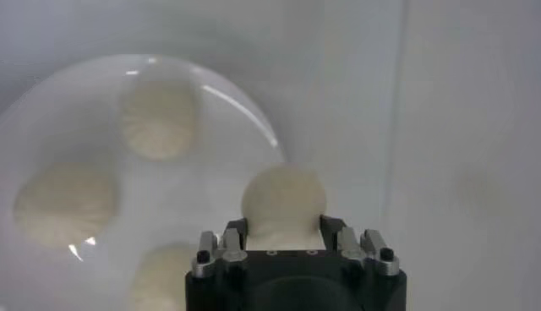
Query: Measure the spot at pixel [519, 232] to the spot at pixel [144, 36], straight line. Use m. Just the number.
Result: 0.459
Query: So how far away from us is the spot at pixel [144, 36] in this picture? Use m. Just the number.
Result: 0.307
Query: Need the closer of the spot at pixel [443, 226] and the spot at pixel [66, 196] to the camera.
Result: spot at pixel [66, 196]
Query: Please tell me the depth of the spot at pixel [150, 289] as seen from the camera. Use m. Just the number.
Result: 0.291
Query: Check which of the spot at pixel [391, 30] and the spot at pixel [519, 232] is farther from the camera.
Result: spot at pixel [391, 30]
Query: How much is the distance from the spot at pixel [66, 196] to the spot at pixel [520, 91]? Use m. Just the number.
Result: 0.497
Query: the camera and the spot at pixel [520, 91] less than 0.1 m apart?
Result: no
